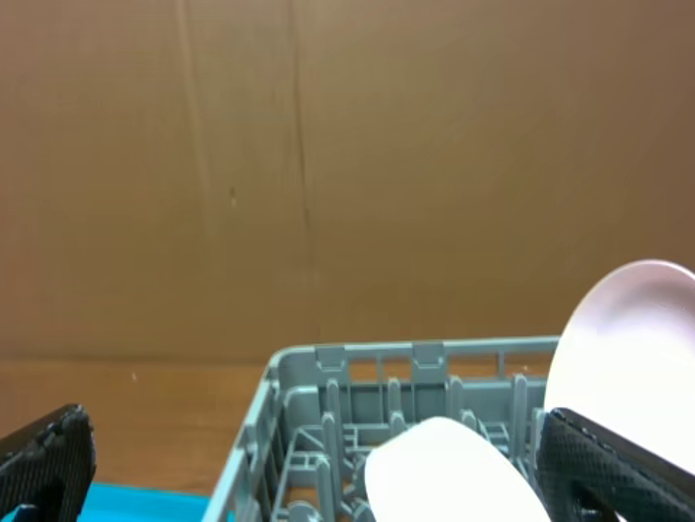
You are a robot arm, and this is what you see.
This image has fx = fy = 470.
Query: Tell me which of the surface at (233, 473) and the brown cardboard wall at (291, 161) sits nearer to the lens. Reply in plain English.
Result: Should be the surface at (233, 473).
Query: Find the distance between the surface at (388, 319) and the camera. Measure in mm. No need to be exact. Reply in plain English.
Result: Depth: 636 mm.
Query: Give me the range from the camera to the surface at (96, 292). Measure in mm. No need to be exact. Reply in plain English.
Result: It's roughly 689 mm from the lens.
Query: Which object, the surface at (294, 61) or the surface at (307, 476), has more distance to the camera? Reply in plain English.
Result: The surface at (294, 61), I'd say.
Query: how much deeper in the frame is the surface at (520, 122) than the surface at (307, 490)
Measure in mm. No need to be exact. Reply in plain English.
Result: Around 152 mm deeper.
